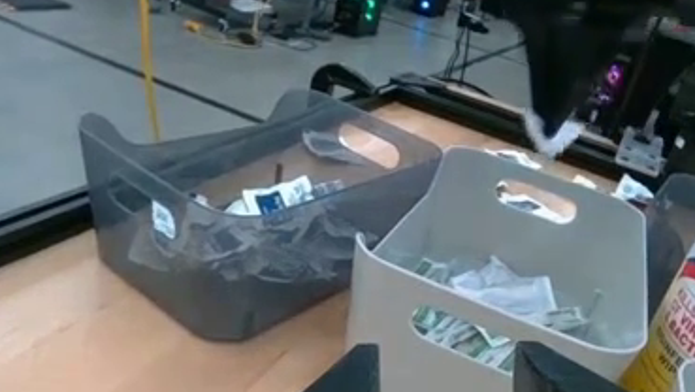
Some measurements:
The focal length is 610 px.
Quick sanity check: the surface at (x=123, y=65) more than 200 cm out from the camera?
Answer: Yep.
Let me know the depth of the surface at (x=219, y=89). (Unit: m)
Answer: Looks like 2.90 m.
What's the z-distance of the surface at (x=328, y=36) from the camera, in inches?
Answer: Somewhere near 167 in.
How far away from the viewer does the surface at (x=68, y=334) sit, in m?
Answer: Estimated at 0.30 m.
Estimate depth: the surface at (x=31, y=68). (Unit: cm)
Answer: The depth is 276 cm.
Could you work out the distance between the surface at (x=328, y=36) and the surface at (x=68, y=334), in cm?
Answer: It's about 409 cm.
